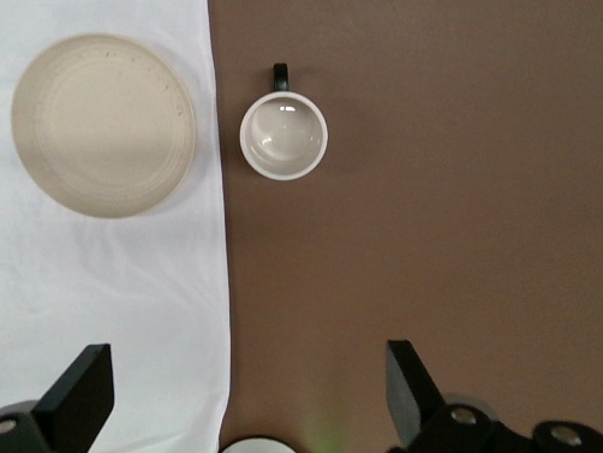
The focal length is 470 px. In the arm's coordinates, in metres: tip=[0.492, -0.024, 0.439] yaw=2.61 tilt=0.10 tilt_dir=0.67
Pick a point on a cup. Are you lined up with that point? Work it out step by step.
Cup: pixel (284, 130)
Spot straight below the gripper: (280, 157)
Error right in the picture ≈ 0.004 m
Error up in the picture ≈ 0.033 m
Picture right, in the arm's axes = (cos(yaw), sin(yaw)) = (cos(2.61), sin(2.61)) = (-0.862, 0.507)
Picture up, in the arm's axes = (-sin(yaw), cos(yaw)) = (-0.507, -0.862)
Move = error right × picture right + error up × picture up = 0.004 × (-0.862, 0.507) + 0.033 × (-0.507, -0.862) = (-0.020, -0.026) m
Target = tip + move = (0.492, -0.024) + (-0.020, -0.026) = (0.472, -0.050) m
Distance to move = √((-0.020)² + (-0.026)²) = 0.033 m
Lined up (within 0.02 m)? 0.033 ≥ 0.02, so no
